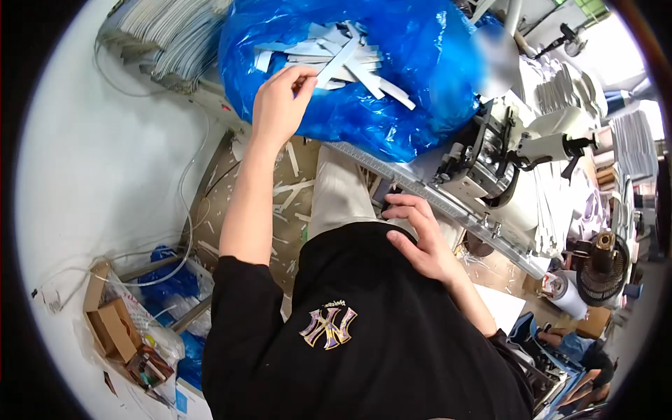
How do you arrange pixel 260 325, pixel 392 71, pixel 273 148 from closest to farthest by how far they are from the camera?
pixel 260 325
pixel 273 148
pixel 392 71

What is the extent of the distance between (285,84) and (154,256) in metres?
1.119

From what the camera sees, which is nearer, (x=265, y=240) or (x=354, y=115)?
(x=265, y=240)

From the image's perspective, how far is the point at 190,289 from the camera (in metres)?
0.862

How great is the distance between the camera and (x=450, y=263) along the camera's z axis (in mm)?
305

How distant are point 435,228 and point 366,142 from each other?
244 mm

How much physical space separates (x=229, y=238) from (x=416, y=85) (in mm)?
464

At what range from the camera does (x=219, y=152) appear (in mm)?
1061

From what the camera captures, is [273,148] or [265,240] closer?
[273,148]

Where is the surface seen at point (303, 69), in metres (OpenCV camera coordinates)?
(-0.063, -0.210, 0.275)

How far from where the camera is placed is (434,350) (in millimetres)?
192

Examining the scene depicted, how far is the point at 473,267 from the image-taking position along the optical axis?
1.240 meters

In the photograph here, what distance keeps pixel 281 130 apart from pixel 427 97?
315 mm

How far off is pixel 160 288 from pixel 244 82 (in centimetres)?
98.2

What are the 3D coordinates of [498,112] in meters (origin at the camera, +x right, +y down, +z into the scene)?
(0.331, -0.203, 0.343)

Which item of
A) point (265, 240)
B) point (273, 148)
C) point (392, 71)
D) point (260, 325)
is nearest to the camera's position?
point (260, 325)

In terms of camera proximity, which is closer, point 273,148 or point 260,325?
point 260,325

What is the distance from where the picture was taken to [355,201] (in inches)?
23.14

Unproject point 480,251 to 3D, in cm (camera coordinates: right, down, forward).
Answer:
(81.7, 26.4, 108.8)

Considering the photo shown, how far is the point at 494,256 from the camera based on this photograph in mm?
1285

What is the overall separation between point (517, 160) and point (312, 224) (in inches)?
19.88

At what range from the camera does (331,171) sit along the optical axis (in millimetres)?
585

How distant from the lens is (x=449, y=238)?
571mm
